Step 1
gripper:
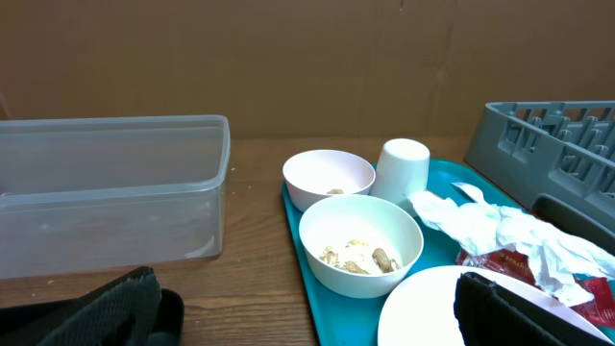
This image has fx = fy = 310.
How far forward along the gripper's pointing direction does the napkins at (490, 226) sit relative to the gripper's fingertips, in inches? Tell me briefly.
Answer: 7.6 inches or so.
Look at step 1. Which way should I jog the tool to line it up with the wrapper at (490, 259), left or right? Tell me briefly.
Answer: Right, judging by the image.
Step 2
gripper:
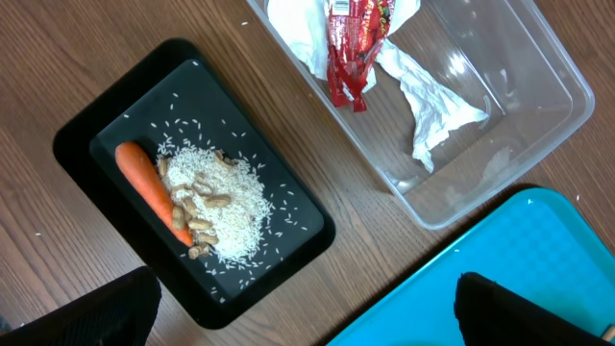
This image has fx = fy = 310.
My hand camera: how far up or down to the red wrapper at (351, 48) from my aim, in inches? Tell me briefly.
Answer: Roughly 1.9 inches up.
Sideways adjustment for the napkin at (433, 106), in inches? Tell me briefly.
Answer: Should be 5.3 inches right.
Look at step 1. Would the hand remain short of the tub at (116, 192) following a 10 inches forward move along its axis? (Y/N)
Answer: N
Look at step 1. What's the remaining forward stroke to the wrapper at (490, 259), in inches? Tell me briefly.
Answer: Approximately 6.5 inches.
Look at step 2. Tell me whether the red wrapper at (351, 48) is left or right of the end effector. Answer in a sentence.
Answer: I'm going with right.
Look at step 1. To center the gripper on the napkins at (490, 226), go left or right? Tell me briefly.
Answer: Going by the photo, right.
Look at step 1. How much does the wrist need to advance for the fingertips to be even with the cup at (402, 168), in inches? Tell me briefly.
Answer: Around 10.6 inches to go.
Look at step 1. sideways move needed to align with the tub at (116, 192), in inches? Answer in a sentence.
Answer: It comes to 6.4 inches left.
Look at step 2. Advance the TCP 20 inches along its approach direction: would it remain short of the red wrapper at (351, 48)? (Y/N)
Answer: N
